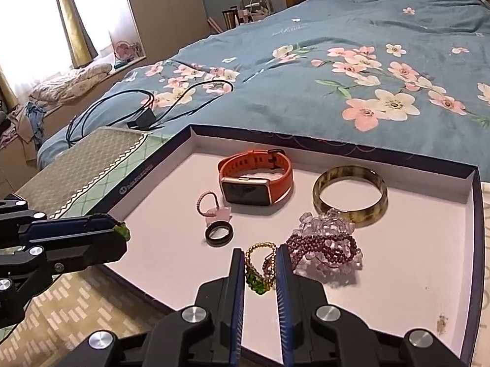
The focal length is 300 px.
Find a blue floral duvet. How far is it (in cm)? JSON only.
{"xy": [416, 70], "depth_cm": 63.8}
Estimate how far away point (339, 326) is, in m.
0.073
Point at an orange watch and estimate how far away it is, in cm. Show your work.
Pixel: (241, 190)
Edges: (219, 178), (292, 176)
Apparent span = sqrt((292 - 219)^2 + (178 - 176)^2) = 73 px
Physical span: about 6.1 cm
Distance = focal length * physical span / apparent span = 300 * 6.1 / 73 = 25.1 cm
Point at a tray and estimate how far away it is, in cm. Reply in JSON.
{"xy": [421, 276], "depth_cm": 17.3}
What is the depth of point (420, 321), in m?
0.150
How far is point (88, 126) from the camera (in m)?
0.827
